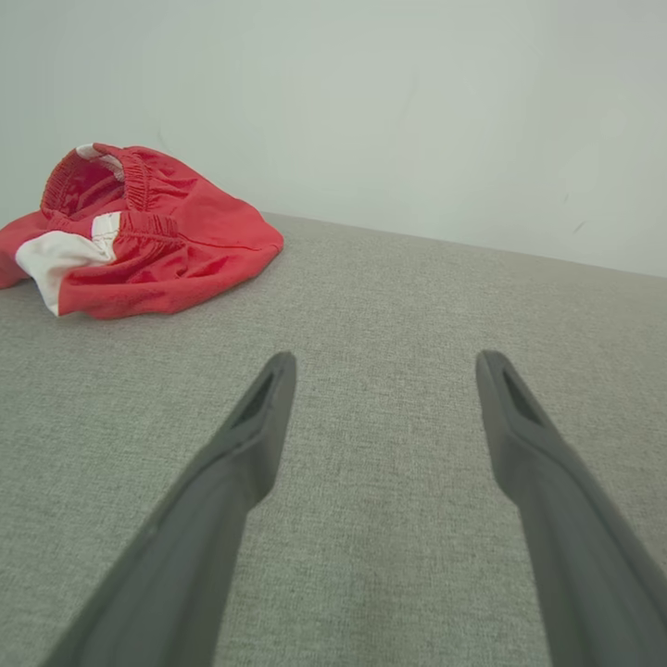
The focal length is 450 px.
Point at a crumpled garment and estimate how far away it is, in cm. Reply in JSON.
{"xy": [147, 245], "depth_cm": 28.0}
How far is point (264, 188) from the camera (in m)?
0.62
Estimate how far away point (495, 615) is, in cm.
17.1
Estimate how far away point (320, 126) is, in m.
0.58
